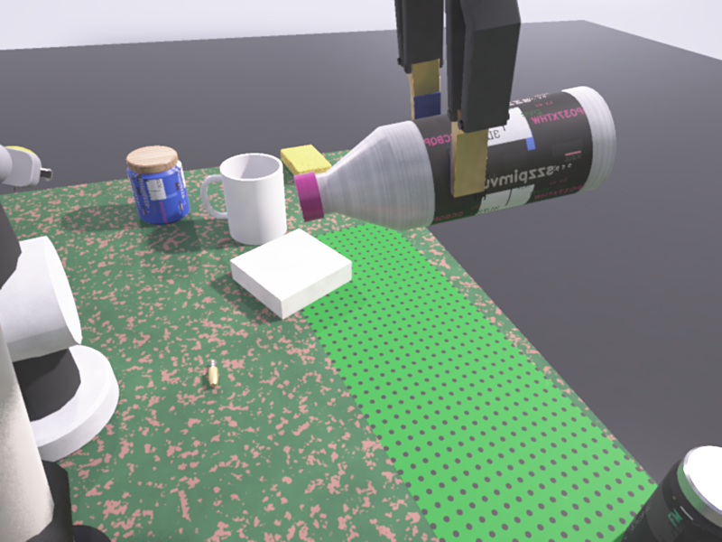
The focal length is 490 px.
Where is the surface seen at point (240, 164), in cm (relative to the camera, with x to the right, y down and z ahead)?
(-18.9, -16.6, 77.5)

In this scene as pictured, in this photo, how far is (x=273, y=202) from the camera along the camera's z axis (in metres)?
0.741

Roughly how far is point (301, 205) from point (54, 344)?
279 millimetres

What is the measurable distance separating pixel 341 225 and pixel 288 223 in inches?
3.49

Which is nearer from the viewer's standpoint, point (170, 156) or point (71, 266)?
point (71, 266)

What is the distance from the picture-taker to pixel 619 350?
1.496m

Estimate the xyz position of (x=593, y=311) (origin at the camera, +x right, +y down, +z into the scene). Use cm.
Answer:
(77.0, 13.3, 163.8)

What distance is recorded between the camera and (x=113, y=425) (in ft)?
1.657

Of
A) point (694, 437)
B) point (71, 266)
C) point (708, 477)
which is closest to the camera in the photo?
point (708, 477)

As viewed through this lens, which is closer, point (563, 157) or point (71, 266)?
point (563, 157)

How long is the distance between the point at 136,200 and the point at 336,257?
347 mm

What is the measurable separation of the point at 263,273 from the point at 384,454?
0.291 m

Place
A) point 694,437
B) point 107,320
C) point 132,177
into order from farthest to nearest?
point 694,437, point 132,177, point 107,320

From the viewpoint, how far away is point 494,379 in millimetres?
569

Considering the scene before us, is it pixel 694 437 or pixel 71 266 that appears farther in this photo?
pixel 694 437

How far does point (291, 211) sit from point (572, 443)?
0.559 metres

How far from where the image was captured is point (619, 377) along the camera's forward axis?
55.63 inches

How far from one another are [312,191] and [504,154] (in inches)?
4.52

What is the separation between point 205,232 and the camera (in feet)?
2.603

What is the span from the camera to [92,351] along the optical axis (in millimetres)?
538

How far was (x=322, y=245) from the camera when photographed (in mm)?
717

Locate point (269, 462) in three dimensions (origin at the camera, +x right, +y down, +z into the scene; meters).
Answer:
(-0.089, 0.185, 0.479)

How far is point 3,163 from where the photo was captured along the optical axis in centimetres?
65.3
